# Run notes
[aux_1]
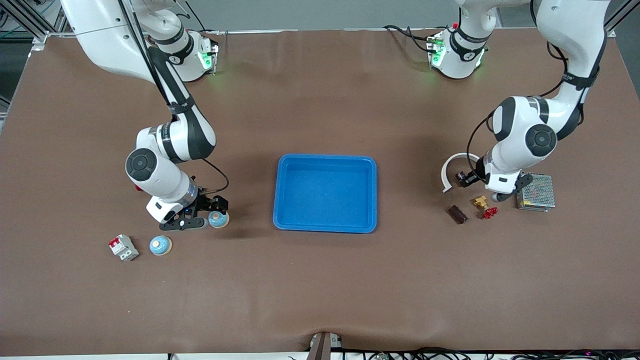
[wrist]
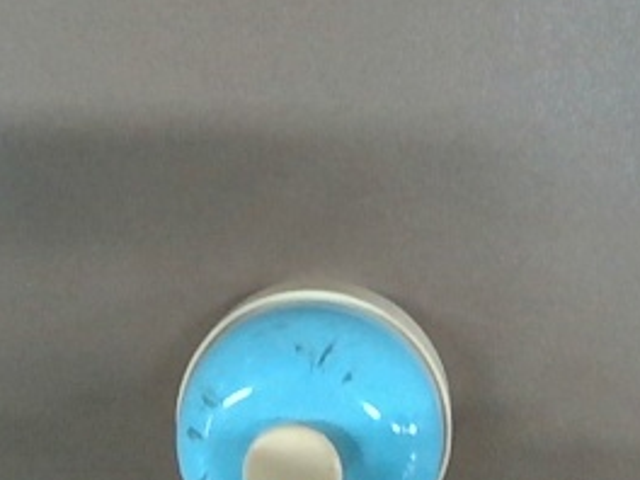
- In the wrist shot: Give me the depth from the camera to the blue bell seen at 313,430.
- I'd say 18.8 centimeters.
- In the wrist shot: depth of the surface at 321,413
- Maybe 19.2 centimeters.
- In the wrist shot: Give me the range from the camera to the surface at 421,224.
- The surface at 421,224 sits about 22.2 centimeters away.
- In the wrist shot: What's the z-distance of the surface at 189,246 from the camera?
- Maybe 22.9 centimeters.
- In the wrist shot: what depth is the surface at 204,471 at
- I'd say 19.8 centimeters.
